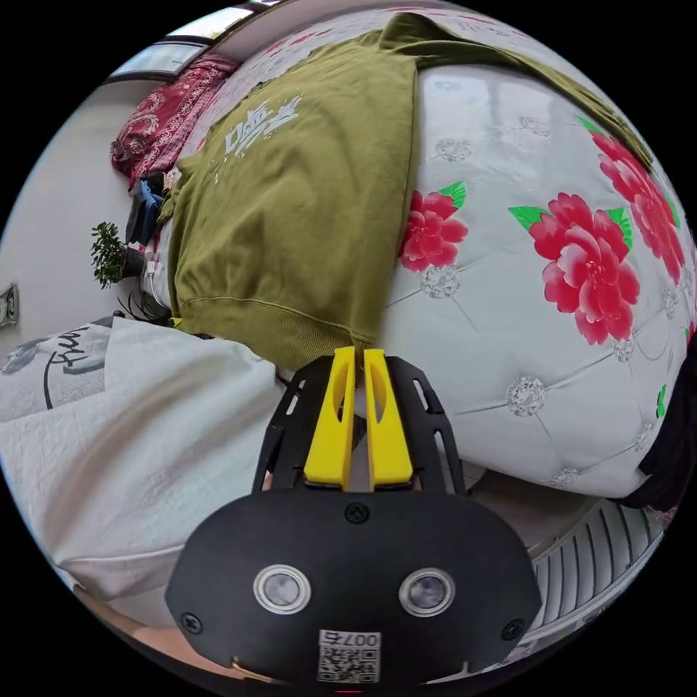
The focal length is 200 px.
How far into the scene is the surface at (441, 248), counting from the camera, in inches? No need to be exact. Approx. 5 inches.
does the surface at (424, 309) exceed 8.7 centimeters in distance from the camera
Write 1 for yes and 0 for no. 1
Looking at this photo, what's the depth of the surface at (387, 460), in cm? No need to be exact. Approx. 6 centimeters.
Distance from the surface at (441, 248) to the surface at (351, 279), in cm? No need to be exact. Approx. 7 centimeters.
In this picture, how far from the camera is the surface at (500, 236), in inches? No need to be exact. Approx. 4 inches.
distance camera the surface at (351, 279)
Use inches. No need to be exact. Approx. 6 inches.
